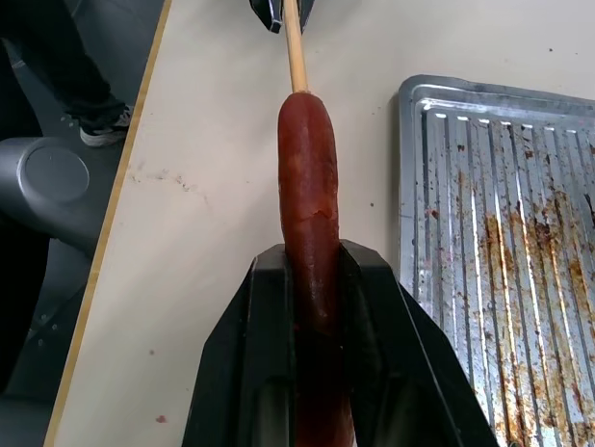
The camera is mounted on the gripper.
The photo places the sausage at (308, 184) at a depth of 9.0 centimeters.
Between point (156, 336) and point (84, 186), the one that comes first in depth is point (156, 336).
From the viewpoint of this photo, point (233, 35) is 26.0 centimeters away.
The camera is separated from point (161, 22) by 26.6 centimeters.
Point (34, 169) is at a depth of 32.3 centimeters.
